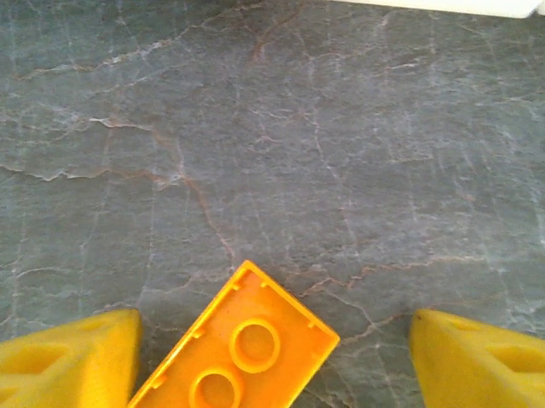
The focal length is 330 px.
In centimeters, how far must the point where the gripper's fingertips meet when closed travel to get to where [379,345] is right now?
3.0

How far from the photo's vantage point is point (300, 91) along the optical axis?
11.5 centimetres

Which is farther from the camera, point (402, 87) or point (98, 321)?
point (402, 87)

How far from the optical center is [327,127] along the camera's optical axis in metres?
0.112

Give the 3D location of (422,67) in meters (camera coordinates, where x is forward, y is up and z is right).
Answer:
(0.114, 0.046, 0.051)

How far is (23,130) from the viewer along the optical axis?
4.73 inches

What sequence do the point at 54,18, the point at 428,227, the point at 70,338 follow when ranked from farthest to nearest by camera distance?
the point at 54,18, the point at 428,227, the point at 70,338

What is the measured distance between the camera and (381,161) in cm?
10.8

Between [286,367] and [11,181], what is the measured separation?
0.368 feet

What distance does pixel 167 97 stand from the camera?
0.390ft

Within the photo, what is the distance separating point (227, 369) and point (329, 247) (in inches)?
1.75

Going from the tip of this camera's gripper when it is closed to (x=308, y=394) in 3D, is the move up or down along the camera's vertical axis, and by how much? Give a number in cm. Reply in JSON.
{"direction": "down", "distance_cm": 2.0}

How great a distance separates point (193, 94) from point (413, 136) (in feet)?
0.252

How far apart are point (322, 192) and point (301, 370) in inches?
2.04

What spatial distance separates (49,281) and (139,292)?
31 mm

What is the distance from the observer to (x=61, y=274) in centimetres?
10.7

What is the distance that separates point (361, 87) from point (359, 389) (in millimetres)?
95

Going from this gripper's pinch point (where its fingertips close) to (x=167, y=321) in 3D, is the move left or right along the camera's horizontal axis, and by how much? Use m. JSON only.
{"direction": "left", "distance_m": 0.034}

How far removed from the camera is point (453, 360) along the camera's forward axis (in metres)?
0.073

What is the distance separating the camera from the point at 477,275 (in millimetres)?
98

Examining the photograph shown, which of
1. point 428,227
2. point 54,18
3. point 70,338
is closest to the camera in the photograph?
point 70,338

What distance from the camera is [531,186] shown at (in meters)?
0.102

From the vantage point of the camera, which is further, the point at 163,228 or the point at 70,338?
the point at 163,228

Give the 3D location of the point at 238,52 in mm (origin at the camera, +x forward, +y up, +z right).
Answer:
(121, 54, -14)

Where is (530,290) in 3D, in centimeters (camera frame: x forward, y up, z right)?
(9.6, -2.6, 7.4)

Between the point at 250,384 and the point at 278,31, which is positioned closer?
the point at 250,384

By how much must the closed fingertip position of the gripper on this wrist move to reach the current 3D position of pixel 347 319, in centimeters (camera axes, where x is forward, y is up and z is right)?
(0.4, 0.0, 2.1)
